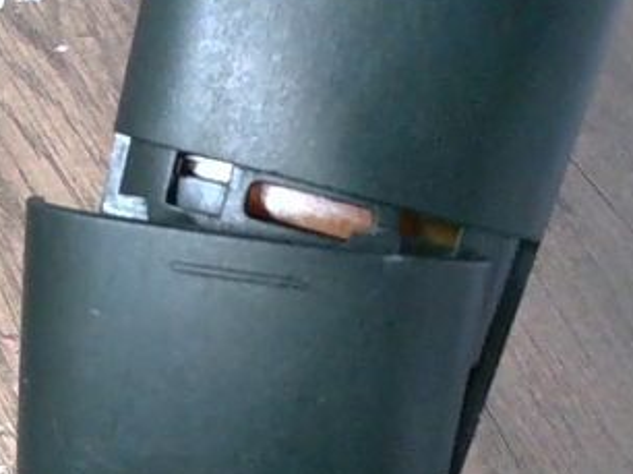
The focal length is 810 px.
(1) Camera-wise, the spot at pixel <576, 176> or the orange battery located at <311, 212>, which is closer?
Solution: The closer one is the orange battery located at <311, 212>.
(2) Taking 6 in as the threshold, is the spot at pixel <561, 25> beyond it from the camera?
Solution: no
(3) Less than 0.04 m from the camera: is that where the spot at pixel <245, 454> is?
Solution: no
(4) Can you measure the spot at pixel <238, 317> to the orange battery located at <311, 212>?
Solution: Around 12 mm, point to point.
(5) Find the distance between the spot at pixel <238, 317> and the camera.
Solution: Looks like 68 mm.
